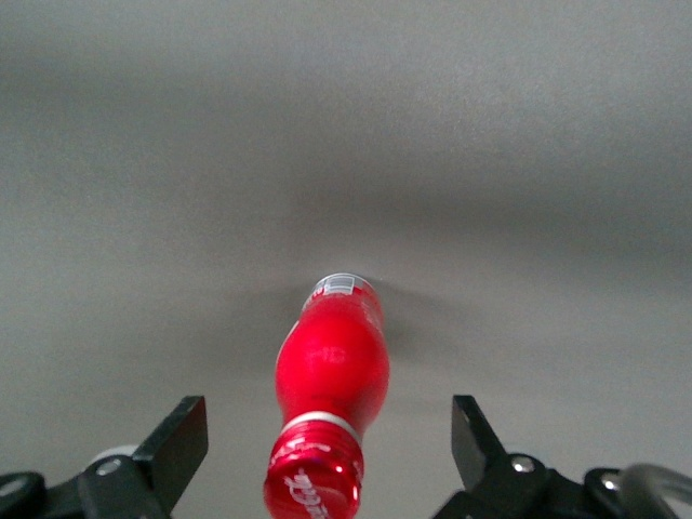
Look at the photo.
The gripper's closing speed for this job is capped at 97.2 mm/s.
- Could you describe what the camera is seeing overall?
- A shiny red bottle with white lettering rests on a plain grey surface. Two black gripper fingers reach in from the bottom left and bottom right, one on either side of it. Soft shadows fall across the otherwise empty background.
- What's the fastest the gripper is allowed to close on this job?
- The gripper may close at no more than 97.2 mm/s.
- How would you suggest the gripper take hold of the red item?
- Gently, around its sides
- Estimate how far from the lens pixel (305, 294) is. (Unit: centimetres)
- 28.6 centimetres
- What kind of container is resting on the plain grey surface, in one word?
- Bottle
